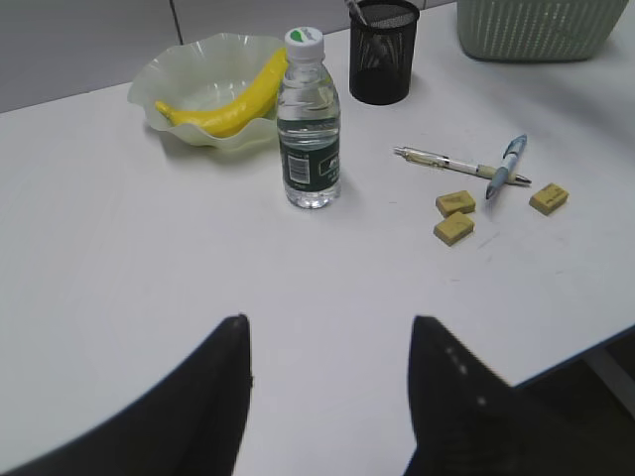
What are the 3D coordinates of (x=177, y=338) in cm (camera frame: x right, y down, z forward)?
(-11.4, 9.6, 39.6)

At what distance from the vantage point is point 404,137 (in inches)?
22.39

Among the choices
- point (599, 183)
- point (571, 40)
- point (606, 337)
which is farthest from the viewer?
point (571, 40)

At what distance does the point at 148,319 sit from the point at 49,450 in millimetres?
112

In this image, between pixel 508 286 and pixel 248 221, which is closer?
pixel 508 286

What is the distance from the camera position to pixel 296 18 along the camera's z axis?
718mm

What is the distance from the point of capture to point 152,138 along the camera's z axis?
0.582 meters

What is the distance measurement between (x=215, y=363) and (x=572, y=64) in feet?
2.354

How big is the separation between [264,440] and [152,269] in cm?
19.0

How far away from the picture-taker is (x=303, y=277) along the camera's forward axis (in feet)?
1.426

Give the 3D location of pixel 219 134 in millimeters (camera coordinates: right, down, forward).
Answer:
(-110, -96, 550)

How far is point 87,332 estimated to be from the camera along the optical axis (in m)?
0.403

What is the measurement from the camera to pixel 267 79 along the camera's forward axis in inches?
22.44

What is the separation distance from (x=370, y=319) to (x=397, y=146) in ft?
0.763

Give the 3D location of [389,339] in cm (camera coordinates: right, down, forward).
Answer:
(5.7, 9.6, 39.0)

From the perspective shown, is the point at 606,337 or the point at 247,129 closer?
the point at 606,337

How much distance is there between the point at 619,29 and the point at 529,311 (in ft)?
1.815

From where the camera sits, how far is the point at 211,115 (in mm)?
552

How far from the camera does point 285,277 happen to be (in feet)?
1.428

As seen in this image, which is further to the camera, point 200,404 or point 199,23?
point 199,23

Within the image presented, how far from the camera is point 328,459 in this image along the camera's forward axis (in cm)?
33.0

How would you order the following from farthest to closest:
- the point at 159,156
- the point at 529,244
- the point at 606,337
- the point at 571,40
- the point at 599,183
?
the point at 571,40, the point at 159,156, the point at 599,183, the point at 529,244, the point at 606,337

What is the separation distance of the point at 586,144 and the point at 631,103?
11.1 centimetres
